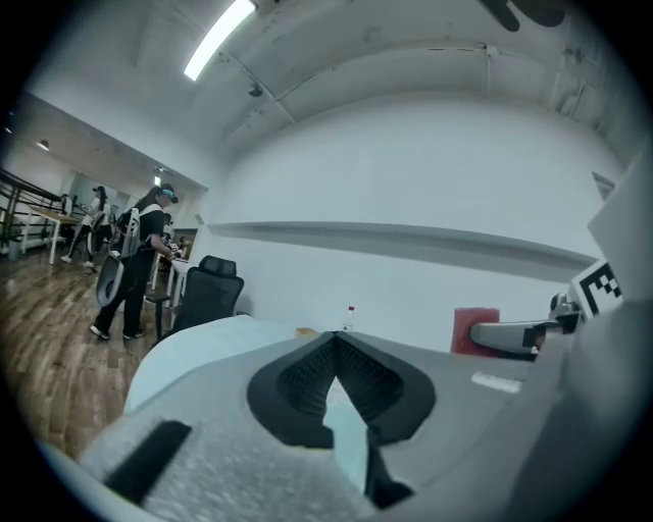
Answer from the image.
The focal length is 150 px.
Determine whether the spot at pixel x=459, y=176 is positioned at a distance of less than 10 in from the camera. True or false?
false
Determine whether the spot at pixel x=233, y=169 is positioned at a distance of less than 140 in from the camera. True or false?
true
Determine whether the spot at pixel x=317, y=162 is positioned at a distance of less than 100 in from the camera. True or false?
true
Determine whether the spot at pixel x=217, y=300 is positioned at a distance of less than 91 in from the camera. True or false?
true
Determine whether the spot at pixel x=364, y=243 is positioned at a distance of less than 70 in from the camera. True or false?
true
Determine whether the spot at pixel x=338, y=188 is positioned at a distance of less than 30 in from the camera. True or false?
false
